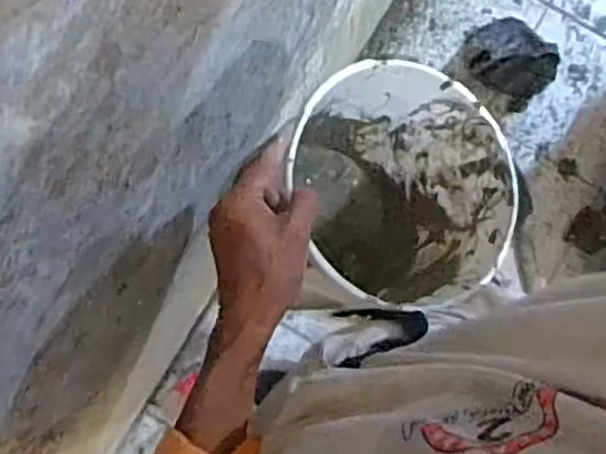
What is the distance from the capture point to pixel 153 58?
0.535 metres

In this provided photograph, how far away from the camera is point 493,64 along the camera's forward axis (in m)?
1.473

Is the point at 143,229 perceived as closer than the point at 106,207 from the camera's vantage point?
No

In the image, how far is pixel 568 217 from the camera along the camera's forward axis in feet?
5.091

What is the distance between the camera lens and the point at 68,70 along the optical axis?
0.428 metres

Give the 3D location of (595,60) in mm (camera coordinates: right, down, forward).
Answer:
(658, -375, 1615)

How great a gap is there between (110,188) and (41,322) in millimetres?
135

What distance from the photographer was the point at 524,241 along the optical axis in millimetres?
1548

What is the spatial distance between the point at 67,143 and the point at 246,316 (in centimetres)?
17.8

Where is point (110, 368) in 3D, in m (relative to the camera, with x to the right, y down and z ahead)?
(-0.257, 0.189, 0.970)

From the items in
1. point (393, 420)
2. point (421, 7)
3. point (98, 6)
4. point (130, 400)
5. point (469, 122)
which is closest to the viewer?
point (393, 420)

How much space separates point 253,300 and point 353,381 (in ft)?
0.435

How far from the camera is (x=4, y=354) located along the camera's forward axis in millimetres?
591

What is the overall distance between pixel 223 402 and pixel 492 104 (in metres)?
1.201

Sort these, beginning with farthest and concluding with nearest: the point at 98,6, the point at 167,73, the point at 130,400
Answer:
the point at 130,400
the point at 167,73
the point at 98,6

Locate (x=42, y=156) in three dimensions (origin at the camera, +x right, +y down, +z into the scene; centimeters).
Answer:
(-16.4, -4.4, 45.8)

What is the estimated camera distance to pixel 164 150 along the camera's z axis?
0.674 m

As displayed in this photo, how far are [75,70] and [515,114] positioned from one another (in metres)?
1.329

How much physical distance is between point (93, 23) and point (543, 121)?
1.351 metres

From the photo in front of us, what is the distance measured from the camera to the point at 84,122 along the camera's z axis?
0.485 metres

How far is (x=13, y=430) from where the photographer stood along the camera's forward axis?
2.414 ft

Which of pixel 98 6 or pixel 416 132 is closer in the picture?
pixel 98 6

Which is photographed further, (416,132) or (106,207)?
(416,132)
